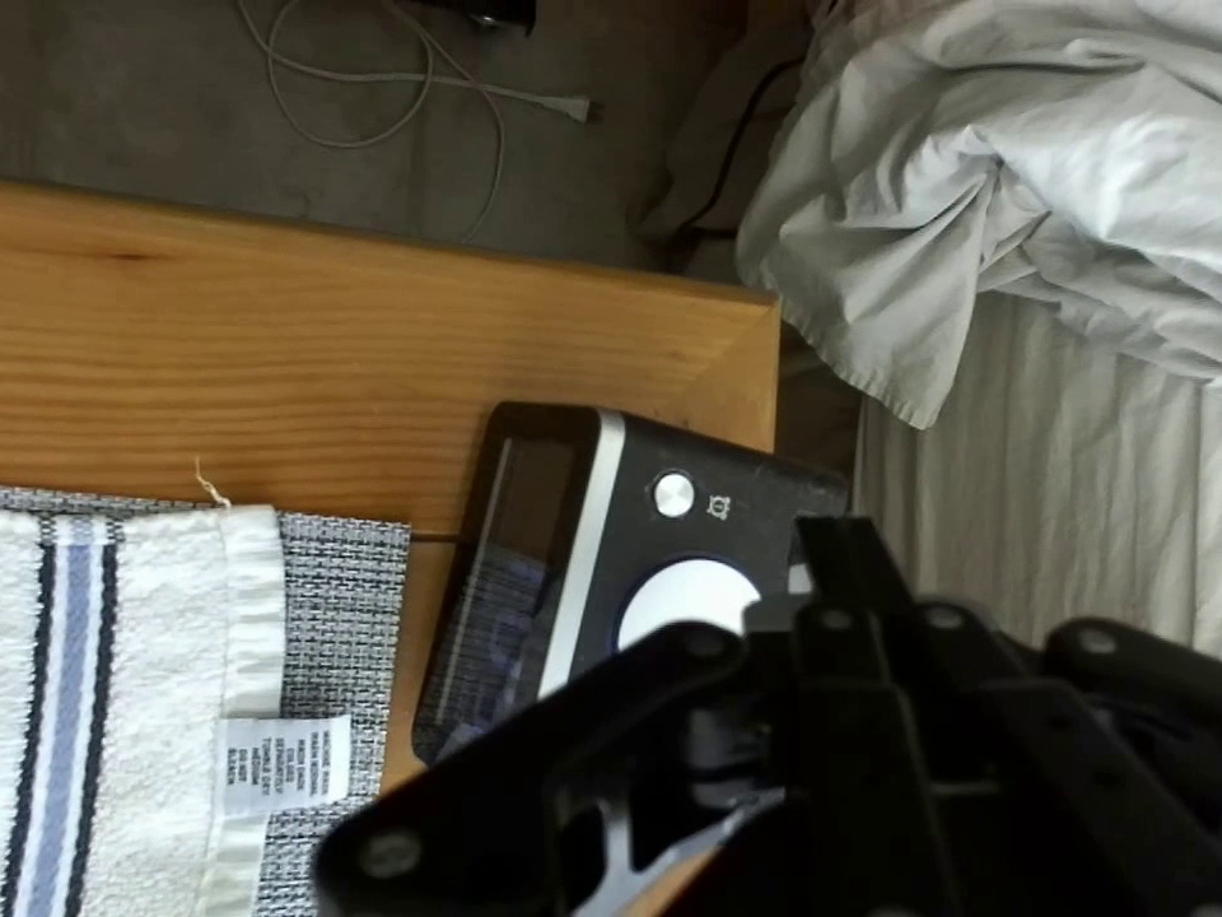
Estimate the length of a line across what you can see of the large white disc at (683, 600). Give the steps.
True size ≈ 3.4 cm
Edges: (627, 608), (758, 591)
Apparent size = sqrt((758 - 627)^2 + (608 - 591)^2) = 132 px
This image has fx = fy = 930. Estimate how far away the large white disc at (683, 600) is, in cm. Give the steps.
Depth = focal length * true size / apparent size = 930 * 3.4 / 132 = 24.0 cm
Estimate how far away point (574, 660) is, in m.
0.218
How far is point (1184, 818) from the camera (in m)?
0.080
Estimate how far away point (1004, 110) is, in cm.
41.3
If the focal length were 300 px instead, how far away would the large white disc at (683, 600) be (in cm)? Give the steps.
Depth = focal length * true size / apparent size = 300 * 3.4 / 132 = 7.7 cm
